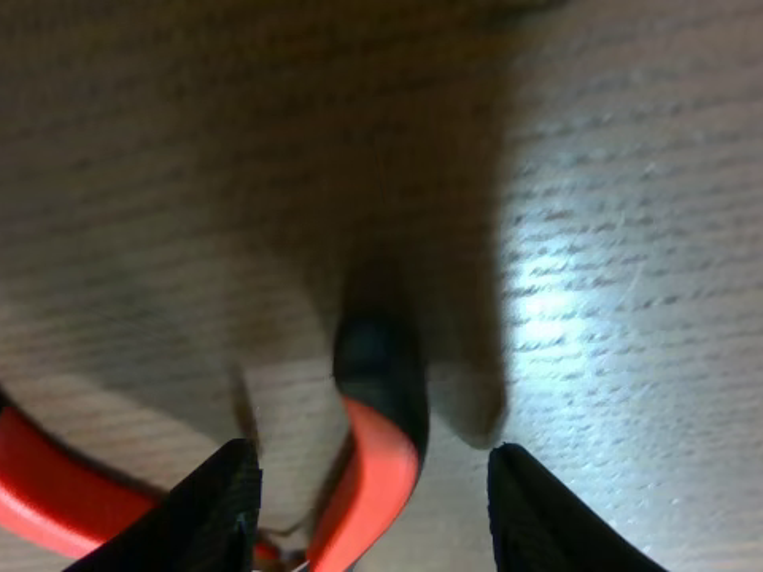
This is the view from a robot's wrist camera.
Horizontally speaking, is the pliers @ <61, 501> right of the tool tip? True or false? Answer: false
